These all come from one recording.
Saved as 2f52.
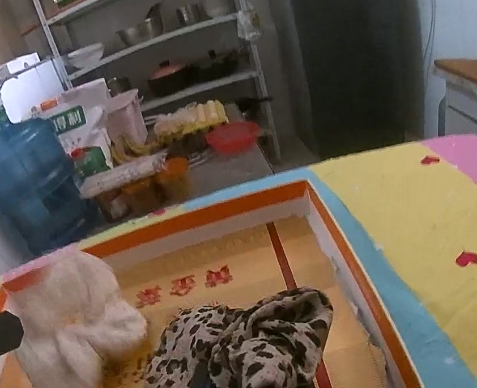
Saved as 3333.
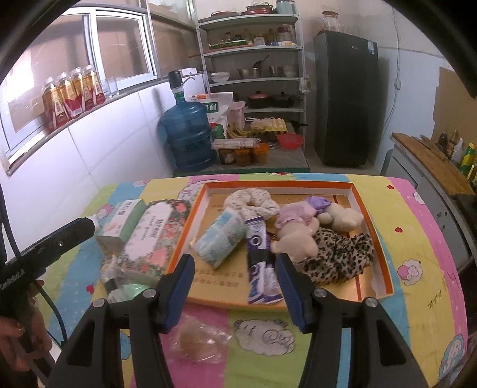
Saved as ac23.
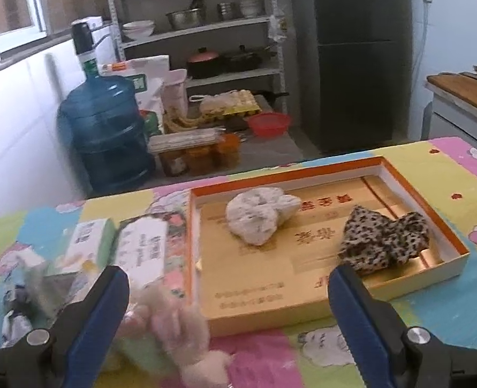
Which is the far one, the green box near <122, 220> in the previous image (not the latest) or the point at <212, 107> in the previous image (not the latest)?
the point at <212, 107> in the previous image (not the latest)
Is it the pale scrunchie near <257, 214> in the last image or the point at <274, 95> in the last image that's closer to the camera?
the pale scrunchie near <257, 214> in the last image
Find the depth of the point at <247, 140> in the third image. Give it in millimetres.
approximately 1314 millimeters
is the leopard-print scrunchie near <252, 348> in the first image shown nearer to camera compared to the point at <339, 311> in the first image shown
yes
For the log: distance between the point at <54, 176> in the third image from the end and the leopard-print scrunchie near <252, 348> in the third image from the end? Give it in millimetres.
approximately 953 millimeters
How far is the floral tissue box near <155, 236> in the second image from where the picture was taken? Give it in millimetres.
approximately 239 millimeters
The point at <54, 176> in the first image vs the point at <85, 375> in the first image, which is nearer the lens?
the point at <85, 375> in the first image
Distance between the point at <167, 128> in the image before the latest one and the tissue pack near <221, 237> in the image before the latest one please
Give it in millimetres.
approximately 888 millimeters
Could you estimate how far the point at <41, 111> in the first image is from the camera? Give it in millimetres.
approximately 1096 millimeters
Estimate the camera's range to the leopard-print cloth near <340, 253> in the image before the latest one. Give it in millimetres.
approximately 206 millimeters
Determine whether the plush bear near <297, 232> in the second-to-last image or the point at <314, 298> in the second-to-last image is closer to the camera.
the point at <314, 298> in the second-to-last image
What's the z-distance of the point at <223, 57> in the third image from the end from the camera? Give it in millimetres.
approximately 1830 millimeters
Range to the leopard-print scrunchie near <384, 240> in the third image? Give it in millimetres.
approximately 331 millimeters
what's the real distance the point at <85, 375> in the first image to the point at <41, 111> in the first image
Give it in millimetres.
approximately 1196 millimeters
